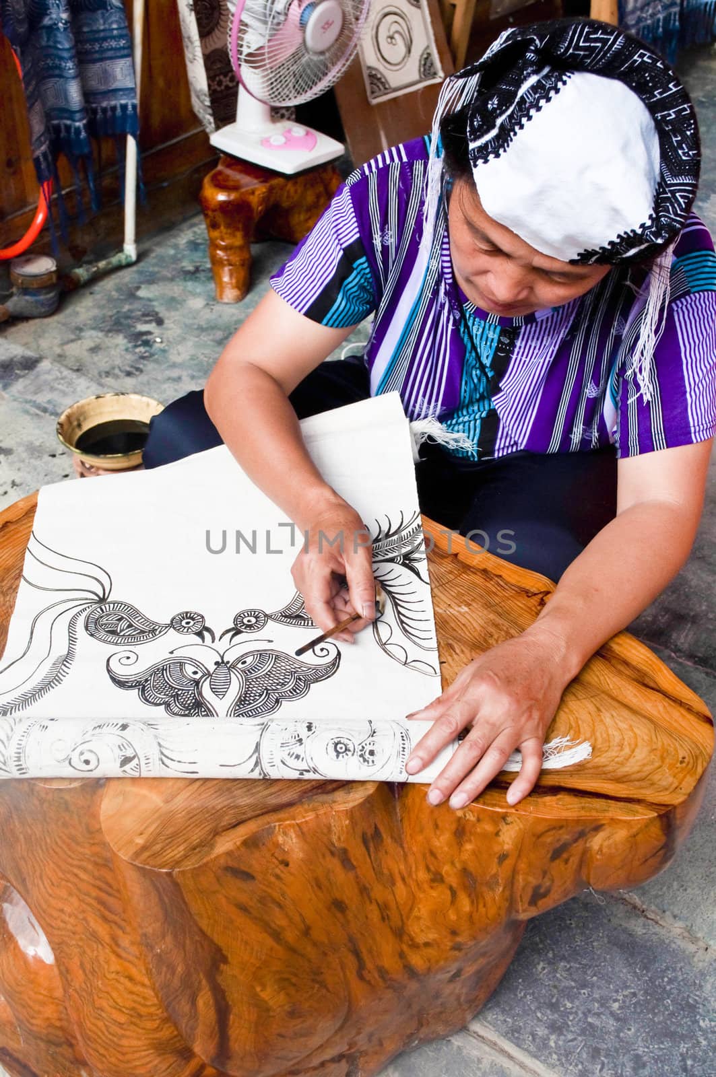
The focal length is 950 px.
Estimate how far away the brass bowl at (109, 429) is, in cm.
218.4
